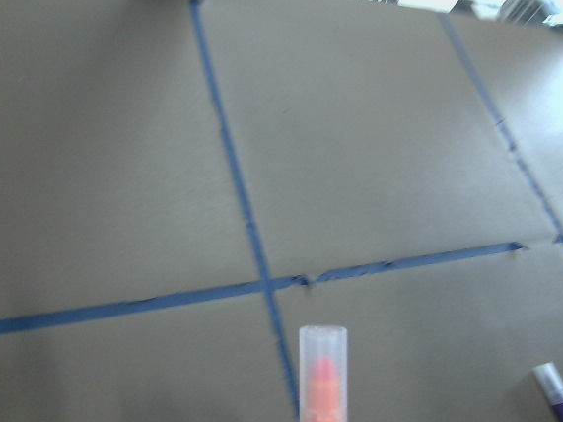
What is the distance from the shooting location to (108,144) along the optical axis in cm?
40.3

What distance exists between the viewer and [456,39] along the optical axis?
66.3cm

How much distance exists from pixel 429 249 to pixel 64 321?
1.098 ft

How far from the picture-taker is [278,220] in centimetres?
42.0

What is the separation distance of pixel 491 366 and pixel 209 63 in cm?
40.6

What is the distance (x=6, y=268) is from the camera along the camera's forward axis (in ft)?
1.081

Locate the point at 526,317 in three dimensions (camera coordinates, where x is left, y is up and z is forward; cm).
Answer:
(-25.0, -10.9, 46.1)

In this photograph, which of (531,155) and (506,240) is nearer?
(506,240)

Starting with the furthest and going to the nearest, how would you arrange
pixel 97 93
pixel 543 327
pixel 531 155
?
pixel 531 155
pixel 543 327
pixel 97 93

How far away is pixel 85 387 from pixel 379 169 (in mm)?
341

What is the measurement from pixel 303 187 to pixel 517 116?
0.368 metres

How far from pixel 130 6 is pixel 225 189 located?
0.228 metres

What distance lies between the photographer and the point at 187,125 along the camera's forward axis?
437mm

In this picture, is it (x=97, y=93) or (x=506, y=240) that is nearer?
(x=97, y=93)

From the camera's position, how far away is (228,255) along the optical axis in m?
0.387

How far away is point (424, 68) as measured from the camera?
0.604m

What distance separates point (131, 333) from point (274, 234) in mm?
146

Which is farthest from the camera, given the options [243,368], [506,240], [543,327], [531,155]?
[531,155]

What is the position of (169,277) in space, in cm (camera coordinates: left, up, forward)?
(8.9, -5.3, 36.3)

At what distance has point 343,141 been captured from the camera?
492 millimetres

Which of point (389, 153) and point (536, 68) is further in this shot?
point (536, 68)

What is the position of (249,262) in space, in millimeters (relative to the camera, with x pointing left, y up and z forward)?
(27, -44, 390)

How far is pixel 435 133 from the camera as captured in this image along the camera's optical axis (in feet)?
1.804
